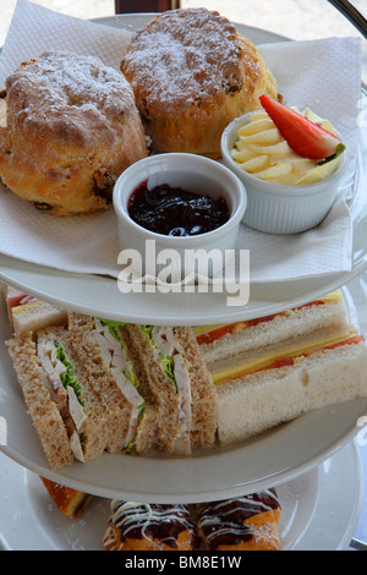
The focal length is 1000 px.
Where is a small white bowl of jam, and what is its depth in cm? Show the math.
Location: (179, 212)
Edge pixels: (116, 212), (244, 212)
Size in pixels = 244 - 116 = 128 px
Physical size ≈ 6.0 cm
Distance from the camera = focal length · physical size / size in pixels = 1000 · 6.0 / 128 = 46.9 cm
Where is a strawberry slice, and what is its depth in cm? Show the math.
Location: (302, 132)
Edge pixels: (259, 98), (335, 157)
Size in pixels = √((335 - 259)² + (157 - 98)²) = 96 px
Physical size ≈ 4.6 cm
Distance from the camera = focal length · physical size / size in pixels = 1000 · 4.6 / 96 = 47.9 cm
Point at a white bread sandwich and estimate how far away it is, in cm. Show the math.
Location: (31, 312)
Edge pixels: (6, 304), (66, 323)
Size in pixels = √((66 - 6)² + (323 - 304)²) = 63 px
Physical size ≈ 3.7 cm
Distance from the camera = focal length · physical size / size in pixels = 1000 · 3.7 / 63 = 58.7 cm
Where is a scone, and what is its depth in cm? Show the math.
Location: (193, 78)
Edge pixels: (189, 9), (200, 153)
Size in pixels = √((200 - 189)² + (153 - 9)²) = 144 px
Physical size ≈ 7.4 cm
Distance from the camera = focal length · physical size / size in pixels = 1000 · 7.4 / 144 = 51.4 cm
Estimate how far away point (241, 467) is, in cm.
52.7
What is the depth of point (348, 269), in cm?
45.9
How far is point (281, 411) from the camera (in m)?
0.55
